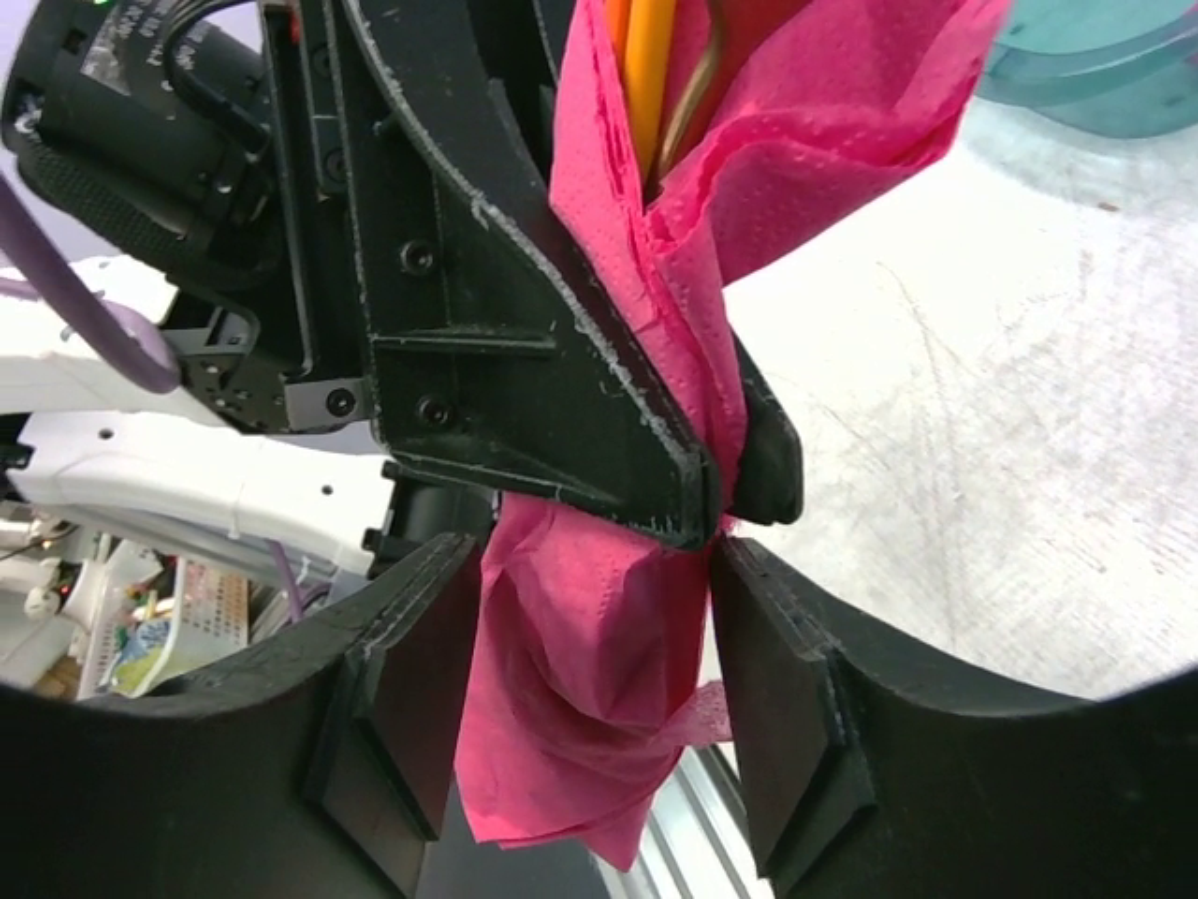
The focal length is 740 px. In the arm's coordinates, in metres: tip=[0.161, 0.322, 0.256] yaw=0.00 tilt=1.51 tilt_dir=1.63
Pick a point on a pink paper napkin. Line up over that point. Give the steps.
Pink paper napkin: at (584, 707)
Going straight down, the gripper lands at: (580, 539)
Offset right in the image ~ 0.002 m
Offset up in the image ~ -0.034 m
Image right, in the arm's axes = (cos(yaw), sin(yaw)) = (cos(0.00), sin(0.00)) = (1.000, 0.000)
Image up, in the arm's axes = (-sin(yaw), cos(yaw)) = (0.000, 1.000)
Move = offset right * image right + offset up * image up = 0.002 * (1.000, 0.000) + (-0.034) * (0.000, 1.000) = (0.002, -0.034) m
Target = tip + move = (0.161, 0.322) + (0.002, -0.034) = (0.163, 0.288) m
Length of the move = sqrt(0.002**2 + (-0.034)**2) = 0.034 m
Already lined up (within 0.02 m)? 0.034 >= 0.02, so no
